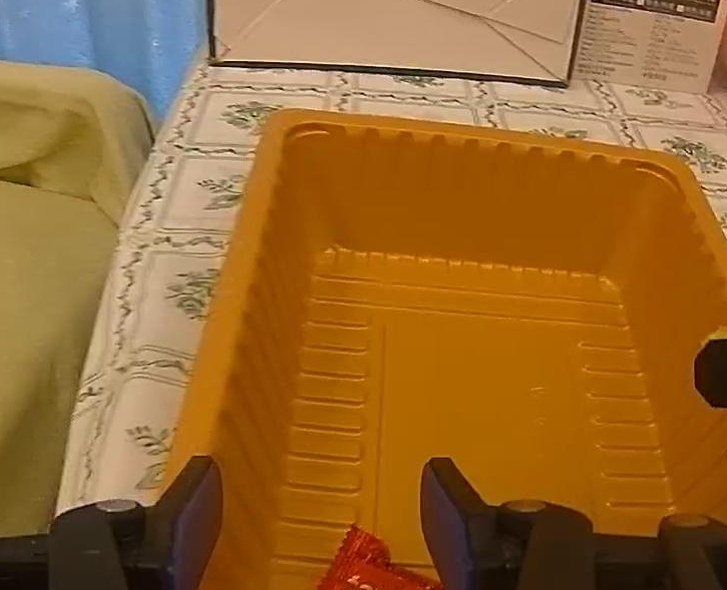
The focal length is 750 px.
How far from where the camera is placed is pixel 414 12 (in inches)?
19.95

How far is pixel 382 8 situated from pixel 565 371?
11.97 inches

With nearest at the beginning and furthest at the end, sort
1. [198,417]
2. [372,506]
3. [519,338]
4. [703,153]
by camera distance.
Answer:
[198,417], [372,506], [519,338], [703,153]

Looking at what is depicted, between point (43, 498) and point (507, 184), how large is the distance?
649 millimetres

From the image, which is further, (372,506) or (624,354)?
(624,354)

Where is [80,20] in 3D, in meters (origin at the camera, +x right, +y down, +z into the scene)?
(-0.413, -0.406, 0.995)

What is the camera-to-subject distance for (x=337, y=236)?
0.38m

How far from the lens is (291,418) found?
0.30 meters

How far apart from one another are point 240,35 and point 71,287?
45.5cm

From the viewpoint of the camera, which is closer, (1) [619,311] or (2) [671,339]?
(2) [671,339]

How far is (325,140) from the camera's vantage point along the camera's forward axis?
0.35 metres

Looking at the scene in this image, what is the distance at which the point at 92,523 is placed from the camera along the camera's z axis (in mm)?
93

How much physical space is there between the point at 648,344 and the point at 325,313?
15.3 centimetres

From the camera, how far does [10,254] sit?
86.8 cm

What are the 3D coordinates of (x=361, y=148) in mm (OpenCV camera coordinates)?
(-1, -70, 353)

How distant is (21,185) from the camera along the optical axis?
0.97 metres

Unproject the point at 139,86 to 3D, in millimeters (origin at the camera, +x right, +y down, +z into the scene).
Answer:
(-324, -305, 1030)

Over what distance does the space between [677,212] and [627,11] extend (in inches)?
10.41

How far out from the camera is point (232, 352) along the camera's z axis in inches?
9.40

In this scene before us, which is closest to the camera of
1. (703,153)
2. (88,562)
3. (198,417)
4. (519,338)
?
(88,562)

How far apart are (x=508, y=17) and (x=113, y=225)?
2.031 feet

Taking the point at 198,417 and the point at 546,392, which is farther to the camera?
the point at 546,392

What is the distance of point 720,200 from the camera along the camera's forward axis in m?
0.45
